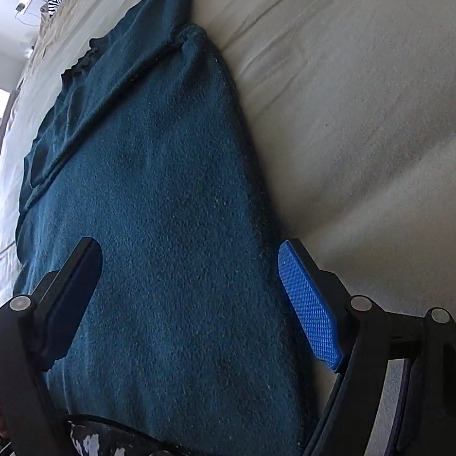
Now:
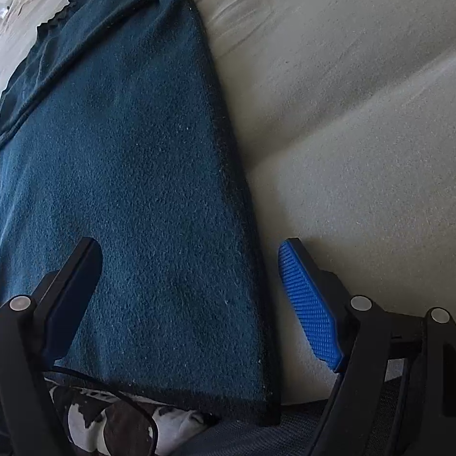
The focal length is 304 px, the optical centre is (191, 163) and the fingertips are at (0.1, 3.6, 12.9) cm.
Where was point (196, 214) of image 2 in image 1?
[238, 297]
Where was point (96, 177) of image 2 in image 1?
[134, 246]
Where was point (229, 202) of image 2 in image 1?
[270, 290]
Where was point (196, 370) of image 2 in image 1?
[240, 442]
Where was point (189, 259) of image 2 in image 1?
[233, 342]
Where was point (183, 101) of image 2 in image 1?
[218, 172]
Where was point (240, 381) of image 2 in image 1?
out of view
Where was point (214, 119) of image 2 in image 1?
[251, 197]
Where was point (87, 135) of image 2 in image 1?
[122, 199]
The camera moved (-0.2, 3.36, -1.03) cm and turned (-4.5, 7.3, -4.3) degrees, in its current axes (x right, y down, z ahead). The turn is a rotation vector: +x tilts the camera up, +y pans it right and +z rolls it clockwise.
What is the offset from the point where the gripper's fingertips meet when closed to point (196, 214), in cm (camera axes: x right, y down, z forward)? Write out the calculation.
Match in image 1: (238, 297)
Lens distortion: too large to triangulate
Depth by eye ≈ 17.3 cm
Right of the camera = (x - centre x) * depth / focal length = (196 - 191) * 17.3 / 304 = 0.3 cm
Down from the camera = (y - centre y) * depth / focal length = (214 - 163) * 17.3 / 304 = 2.9 cm
From the fingertips = (right, down, depth) - fingertips = (0.3, 2.9, 17.3) - (0.1, 3.6, 12.9) = (0.2, -0.7, 4.4) cm
If I closed now, would that point be between the fingertips? no
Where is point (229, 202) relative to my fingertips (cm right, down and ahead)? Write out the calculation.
Match in image 1: (270, 290)
Lens distortion: too large to triangulate
Depth by eye ≈ 15.8 cm
Right of the camera = (x - centre x) * depth / focal length = (229 - 191) * 15.8 / 304 = 2.0 cm
Down from the camera = (y - centre y) * depth / focal length = (202 - 163) * 15.8 / 304 = 2.0 cm
From the fingertips = (right, down, depth) - fingertips = (2.0, 2.0, 15.8) - (0.1, 3.6, 12.9) = (1.9, -1.6, 2.9) cm
If I closed now, would that point be between the fingertips? no
